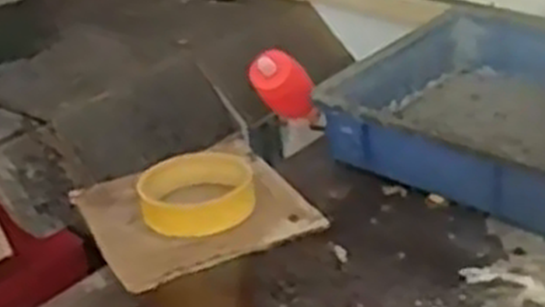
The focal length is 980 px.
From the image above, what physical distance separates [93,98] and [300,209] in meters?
0.534

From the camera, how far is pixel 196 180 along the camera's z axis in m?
0.771

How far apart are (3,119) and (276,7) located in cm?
45.9

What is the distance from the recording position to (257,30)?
143.8cm

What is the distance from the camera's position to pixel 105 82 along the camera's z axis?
119.7 cm

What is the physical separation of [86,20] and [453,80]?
600mm

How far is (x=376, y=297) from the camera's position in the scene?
819mm

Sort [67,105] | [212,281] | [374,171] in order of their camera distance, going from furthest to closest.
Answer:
[67,105], [374,171], [212,281]

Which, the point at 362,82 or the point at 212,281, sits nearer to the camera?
the point at 212,281

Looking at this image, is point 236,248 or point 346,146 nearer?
point 236,248

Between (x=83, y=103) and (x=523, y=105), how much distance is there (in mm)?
524

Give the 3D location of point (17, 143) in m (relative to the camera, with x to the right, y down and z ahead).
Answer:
(-0.295, -0.011, 1.140)

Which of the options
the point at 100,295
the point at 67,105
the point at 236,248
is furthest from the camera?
the point at 67,105

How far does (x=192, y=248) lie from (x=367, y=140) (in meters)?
0.294

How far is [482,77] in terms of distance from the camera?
45.55 inches

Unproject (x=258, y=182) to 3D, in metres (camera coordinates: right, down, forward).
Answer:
(-0.011, 0.023, 0.761)

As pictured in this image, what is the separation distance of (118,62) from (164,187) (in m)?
0.495

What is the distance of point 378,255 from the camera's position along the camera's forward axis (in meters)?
0.870

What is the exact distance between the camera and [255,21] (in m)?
1.445

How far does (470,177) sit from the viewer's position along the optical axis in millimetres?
884

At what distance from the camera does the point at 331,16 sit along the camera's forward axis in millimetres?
1440

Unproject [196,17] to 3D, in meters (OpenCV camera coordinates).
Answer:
(-0.112, -0.202, 1.454)

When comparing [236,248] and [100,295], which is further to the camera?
[100,295]
